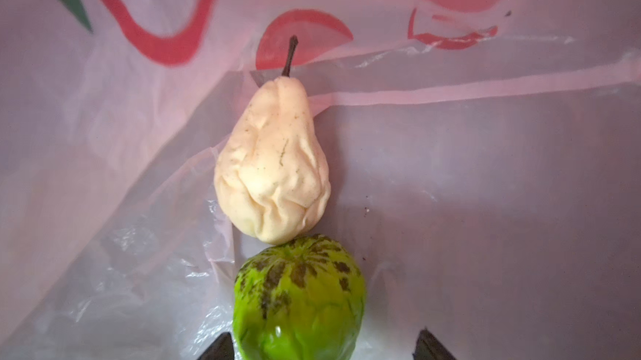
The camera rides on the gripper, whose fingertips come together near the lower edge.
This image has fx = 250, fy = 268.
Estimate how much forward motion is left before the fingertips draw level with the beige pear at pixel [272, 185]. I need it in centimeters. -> 5.4 centimeters
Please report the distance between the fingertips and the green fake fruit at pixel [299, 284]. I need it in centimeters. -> 2.5 centimeters
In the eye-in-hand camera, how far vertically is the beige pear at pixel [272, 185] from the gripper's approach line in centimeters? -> 4.1 centimeters up
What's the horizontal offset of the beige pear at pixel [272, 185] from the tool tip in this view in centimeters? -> 2.3 centimeters left
